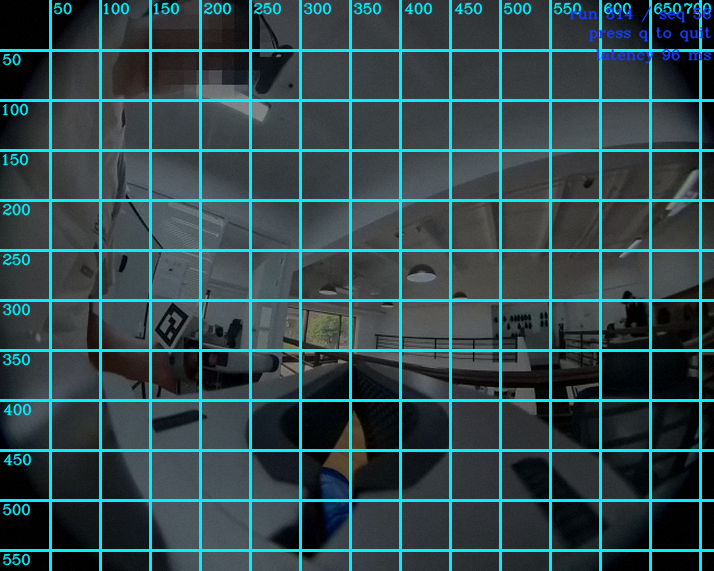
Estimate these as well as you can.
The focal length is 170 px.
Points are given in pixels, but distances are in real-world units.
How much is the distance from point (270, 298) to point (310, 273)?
3.60 m.
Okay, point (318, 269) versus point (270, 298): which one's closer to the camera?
Point (270, 298).
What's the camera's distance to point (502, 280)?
4.87 m.
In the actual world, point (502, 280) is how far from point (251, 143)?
7.59 m.
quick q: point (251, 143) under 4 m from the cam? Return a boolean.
True
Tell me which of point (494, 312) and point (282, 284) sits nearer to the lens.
Point (282, 284).
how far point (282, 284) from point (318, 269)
3.62 m.
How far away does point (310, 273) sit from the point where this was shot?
5.86 m.
